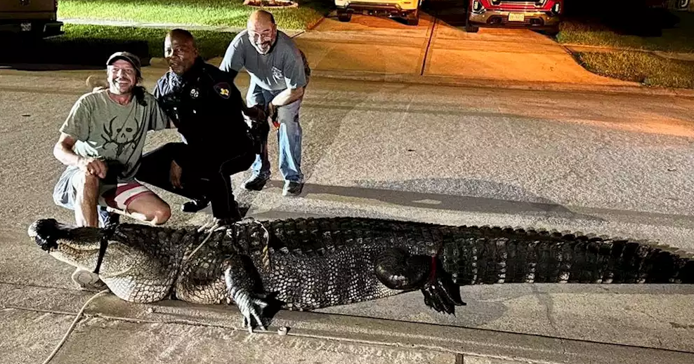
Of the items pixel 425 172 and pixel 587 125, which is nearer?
pixel 425 172

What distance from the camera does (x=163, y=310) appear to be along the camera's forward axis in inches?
140

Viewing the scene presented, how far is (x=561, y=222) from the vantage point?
192 inches

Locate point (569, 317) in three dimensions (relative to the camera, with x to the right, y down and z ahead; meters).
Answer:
(1.33, 0.81, 3.55)

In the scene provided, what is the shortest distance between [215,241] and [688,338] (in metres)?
2.76

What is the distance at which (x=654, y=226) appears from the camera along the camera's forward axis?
479cm

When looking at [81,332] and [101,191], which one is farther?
[101,191]

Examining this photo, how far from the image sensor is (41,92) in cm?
892

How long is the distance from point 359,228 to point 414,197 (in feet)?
5.89

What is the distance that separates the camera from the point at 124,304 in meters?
3.58

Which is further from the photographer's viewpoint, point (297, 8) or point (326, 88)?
point (297, 8)

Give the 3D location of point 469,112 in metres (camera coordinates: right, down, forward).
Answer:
(1.74, -0.99, 8.44)

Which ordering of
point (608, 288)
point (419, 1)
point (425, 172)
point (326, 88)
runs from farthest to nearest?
point (419, 1) > point (326, 88) > point (425, 172) > point (608, 288)

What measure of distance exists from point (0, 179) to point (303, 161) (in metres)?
2.75

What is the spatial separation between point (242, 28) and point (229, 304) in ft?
39.2

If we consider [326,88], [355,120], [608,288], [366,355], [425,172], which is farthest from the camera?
[326,88]

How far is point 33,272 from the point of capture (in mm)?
4030

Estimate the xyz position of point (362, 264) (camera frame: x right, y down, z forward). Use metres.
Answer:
(0.09, 0.48, 3.56)

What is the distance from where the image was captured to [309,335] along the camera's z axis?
334 cm

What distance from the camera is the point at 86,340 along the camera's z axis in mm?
3283

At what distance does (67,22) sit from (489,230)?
46.9 ft

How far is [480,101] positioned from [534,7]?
5710 millimetres

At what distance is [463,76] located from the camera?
10.8 m
